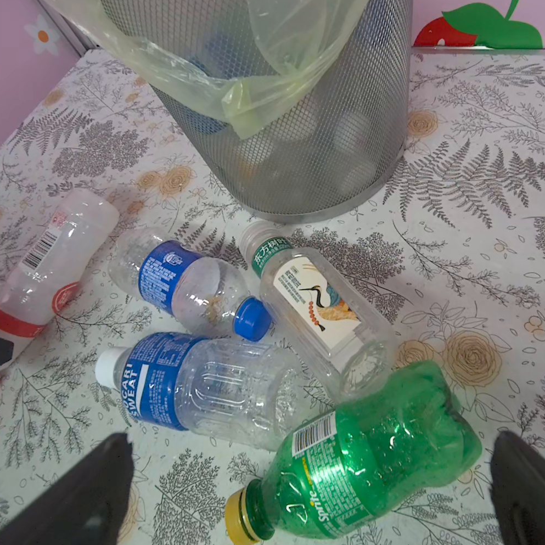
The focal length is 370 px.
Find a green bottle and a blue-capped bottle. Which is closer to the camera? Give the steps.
Green bottle: pixel (396, 442), depth ≈ 20.1 cm
Blue-capped bottle: pixel (191, 284), depth ≈ 29.8 cm
Depths: 20.1 < 29.8
Closer: green bottle
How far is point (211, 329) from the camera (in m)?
0.296
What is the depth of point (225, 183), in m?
0.363
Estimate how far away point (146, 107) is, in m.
0.546
